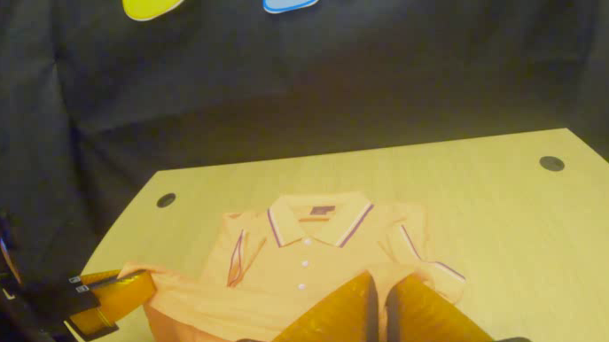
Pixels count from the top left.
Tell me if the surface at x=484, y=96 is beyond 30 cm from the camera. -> Yes.
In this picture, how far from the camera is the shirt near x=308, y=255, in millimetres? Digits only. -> 388
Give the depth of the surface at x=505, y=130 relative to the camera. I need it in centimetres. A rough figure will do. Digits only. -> 50
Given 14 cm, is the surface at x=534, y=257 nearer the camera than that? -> No.
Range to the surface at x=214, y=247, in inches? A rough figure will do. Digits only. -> 17
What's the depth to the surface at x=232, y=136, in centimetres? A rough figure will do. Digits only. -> 63
